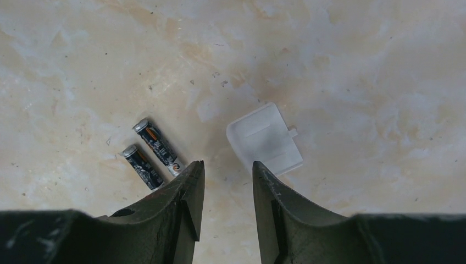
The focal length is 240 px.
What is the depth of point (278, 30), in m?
0.130
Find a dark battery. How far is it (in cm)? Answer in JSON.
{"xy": [144, 128], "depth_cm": 14.6}
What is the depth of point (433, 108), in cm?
14.4
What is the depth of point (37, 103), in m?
0.150
